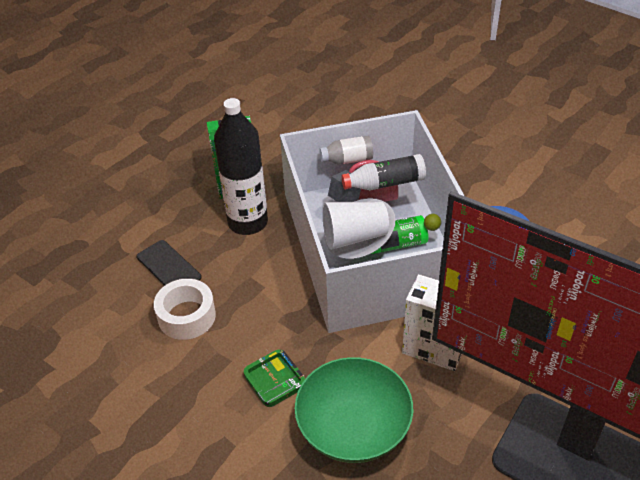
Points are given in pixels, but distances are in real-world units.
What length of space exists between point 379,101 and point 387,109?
0.039 metres

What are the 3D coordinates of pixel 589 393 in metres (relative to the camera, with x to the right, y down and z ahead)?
(0.396, 0.226, 1.164)

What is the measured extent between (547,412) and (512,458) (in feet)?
0.369

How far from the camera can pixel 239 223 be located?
166.2 centimetres

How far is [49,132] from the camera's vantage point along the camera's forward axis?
195.4 centimetres

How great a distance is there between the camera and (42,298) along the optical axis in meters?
1.580

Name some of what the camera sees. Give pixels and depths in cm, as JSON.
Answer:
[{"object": "cup", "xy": [353, 222], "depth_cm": 148.8}]

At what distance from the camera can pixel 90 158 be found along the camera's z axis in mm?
1879

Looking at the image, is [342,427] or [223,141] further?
[223,141]

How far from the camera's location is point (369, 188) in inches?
62.34

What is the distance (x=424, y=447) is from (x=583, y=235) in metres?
0.613

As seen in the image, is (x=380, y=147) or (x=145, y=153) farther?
(x=145, y=153)

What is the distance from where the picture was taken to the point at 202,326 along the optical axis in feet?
4.893

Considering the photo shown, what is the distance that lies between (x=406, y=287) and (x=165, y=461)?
0.521m

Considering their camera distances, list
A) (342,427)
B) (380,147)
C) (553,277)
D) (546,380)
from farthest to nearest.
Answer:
(380,147), (342,427), (546,380), (553,277)

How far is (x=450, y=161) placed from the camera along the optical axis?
1.830m

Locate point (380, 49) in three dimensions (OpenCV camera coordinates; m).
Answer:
(0.165, -0.521, 2.163)

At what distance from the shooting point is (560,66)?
6.824ft
